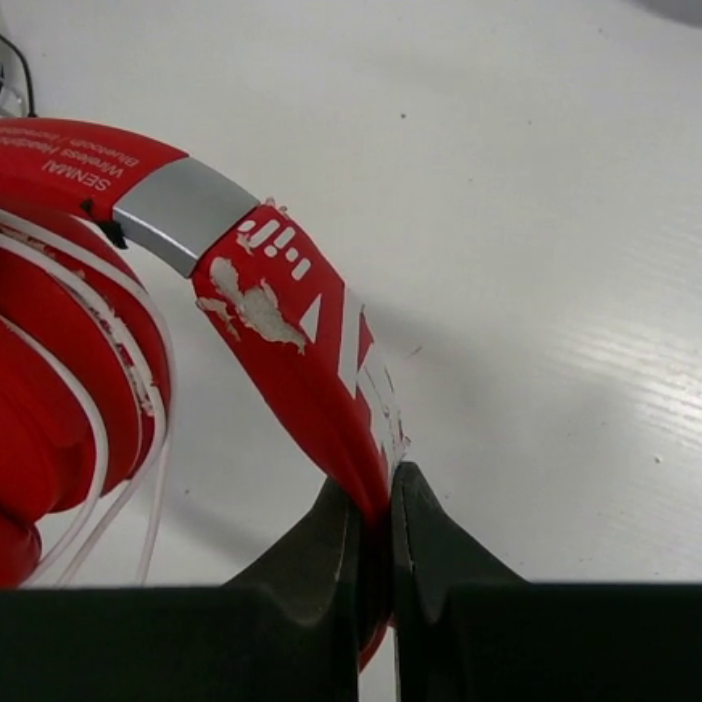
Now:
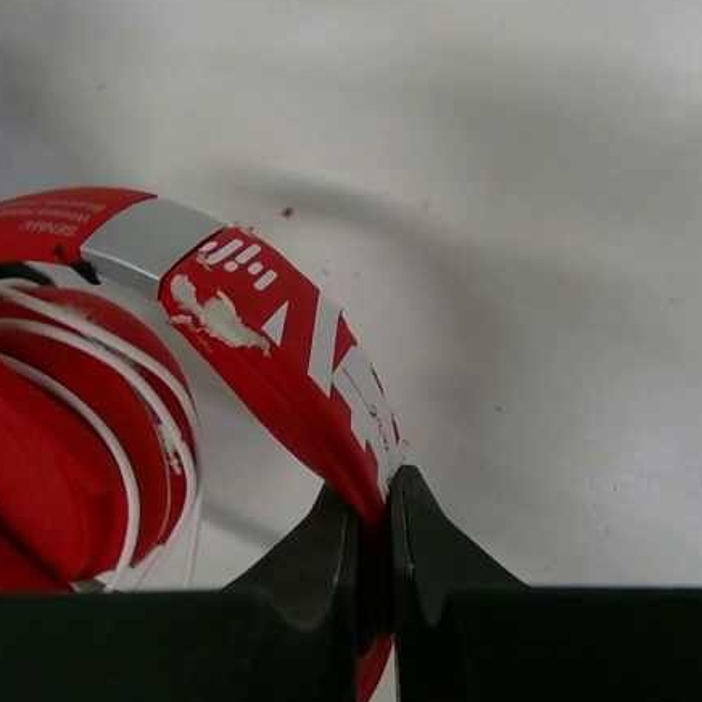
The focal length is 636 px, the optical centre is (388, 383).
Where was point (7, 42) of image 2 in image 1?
hidden
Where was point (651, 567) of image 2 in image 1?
hidden
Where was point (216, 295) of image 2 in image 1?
moved
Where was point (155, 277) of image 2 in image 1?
moved
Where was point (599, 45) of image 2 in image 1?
[545, 285]
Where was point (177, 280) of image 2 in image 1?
moved
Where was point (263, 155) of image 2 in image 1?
hidden
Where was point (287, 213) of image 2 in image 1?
hidden
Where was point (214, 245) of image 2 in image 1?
moved
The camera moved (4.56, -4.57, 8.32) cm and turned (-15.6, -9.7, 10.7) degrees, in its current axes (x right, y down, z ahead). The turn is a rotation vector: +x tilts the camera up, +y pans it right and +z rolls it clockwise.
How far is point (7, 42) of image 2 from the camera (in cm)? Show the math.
Same point in image 1: hidden, so can't triangulate
Estimated depth ≈ 27.1 cm
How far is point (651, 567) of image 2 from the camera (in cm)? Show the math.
Same point in image 1: hidden, so can't triangulate
Estimated depth ≈ 21.3 cm
